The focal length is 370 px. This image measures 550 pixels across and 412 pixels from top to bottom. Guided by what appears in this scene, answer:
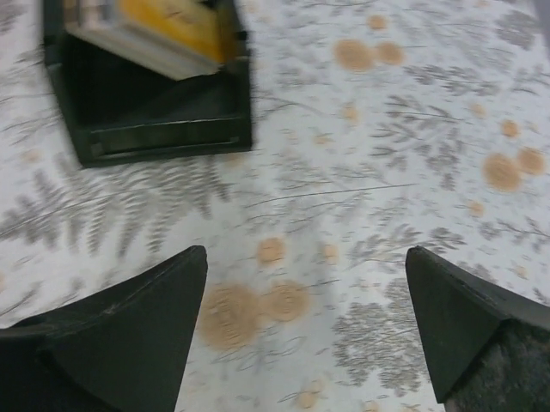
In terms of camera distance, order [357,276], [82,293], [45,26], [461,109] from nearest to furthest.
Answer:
[45,26] → [82,293] → [357,276] → [461,109]

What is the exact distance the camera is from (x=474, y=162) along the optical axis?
337 millimetres

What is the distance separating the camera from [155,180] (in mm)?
290

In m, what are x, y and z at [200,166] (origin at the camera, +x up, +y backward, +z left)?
(0.031, -0.299, 0.057)

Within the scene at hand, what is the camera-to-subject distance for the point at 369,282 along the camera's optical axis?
0.285 metres

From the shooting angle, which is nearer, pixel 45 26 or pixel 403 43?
pixel 45 26

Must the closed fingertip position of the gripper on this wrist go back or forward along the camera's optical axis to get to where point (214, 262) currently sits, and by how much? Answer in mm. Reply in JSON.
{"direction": "forward", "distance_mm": 126}

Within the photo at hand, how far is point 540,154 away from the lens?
352 millimetres

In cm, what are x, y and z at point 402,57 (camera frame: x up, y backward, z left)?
(15.2, -36.8, -13.0)

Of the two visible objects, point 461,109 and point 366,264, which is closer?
point 366,264

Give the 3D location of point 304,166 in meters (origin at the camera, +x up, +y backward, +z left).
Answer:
(0.033, -0.311, -0.026)

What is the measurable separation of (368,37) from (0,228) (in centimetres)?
35.1

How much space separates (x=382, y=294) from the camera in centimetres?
28.3

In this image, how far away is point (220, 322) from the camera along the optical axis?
0.859ft

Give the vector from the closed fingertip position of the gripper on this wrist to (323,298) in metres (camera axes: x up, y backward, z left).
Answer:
(-0.049, -0.128, -0.024)

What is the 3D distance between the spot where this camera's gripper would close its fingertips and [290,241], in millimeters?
139

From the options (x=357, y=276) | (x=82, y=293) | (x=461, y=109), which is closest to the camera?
(x=82, y=293)

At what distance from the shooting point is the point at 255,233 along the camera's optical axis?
0.286m

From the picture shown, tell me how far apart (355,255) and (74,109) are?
8.58 inches

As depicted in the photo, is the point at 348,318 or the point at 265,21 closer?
the point at 348,318

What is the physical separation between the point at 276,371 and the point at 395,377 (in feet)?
0.291

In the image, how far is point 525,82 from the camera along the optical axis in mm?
383

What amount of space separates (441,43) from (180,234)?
1.087ft

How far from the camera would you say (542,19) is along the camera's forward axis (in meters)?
0.422

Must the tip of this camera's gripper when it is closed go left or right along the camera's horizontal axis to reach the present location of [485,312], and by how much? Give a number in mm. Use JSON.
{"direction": "right", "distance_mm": 35}

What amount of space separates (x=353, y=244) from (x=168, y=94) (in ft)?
0.631

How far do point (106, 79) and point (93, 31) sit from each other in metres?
0.052
